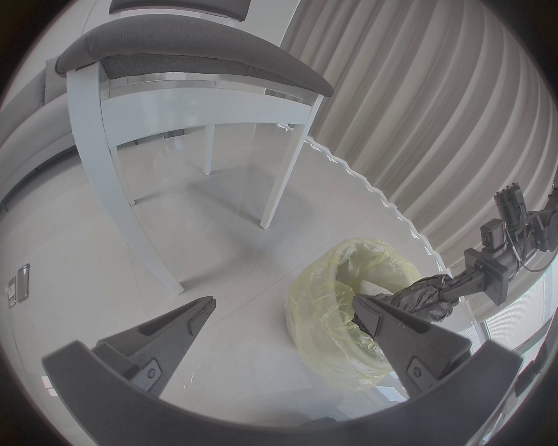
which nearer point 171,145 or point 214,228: point 214,228
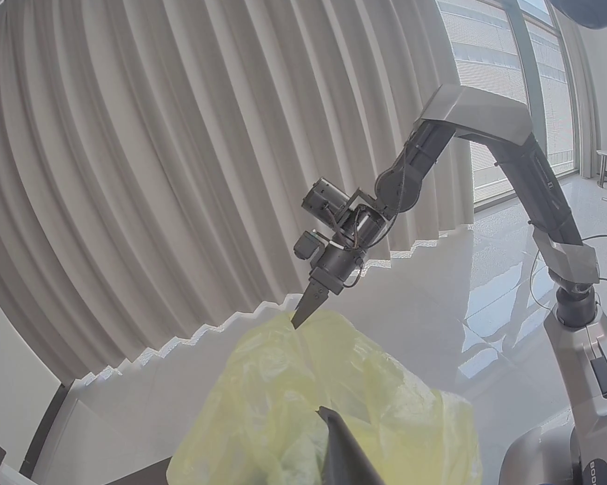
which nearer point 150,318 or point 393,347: point 393,347
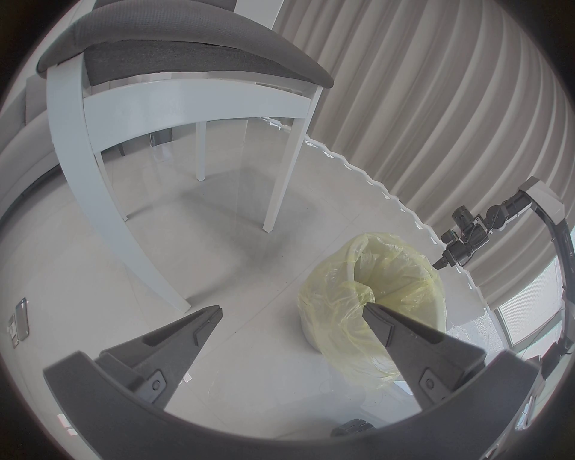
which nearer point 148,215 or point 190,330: point 190,330
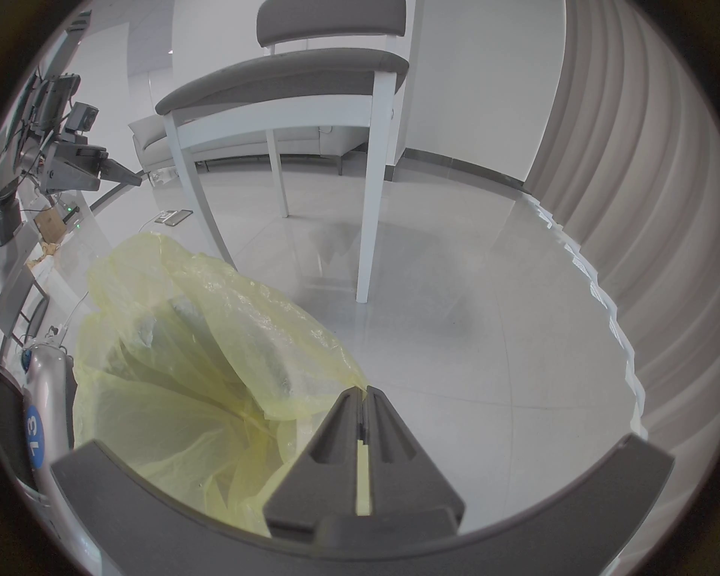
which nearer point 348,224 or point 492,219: point 348,224
